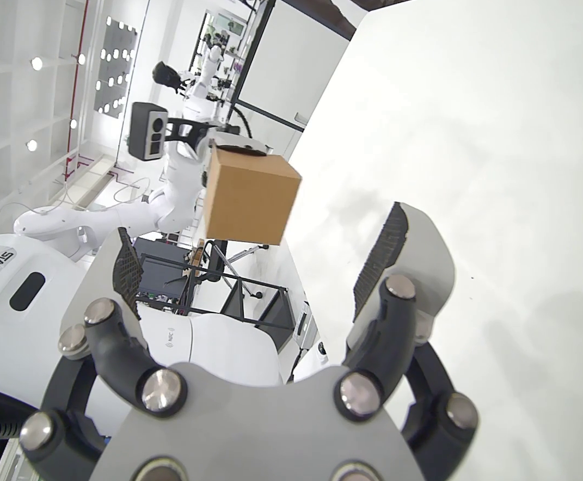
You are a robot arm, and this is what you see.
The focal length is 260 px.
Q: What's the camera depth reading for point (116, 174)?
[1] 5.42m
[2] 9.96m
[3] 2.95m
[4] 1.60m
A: 1
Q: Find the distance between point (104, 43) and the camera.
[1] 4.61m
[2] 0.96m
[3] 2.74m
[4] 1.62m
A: 1
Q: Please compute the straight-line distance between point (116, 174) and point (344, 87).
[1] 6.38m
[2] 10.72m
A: 1
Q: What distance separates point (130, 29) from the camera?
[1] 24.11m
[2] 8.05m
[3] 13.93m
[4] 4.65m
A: 4
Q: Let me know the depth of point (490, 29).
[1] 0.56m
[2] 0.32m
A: 2
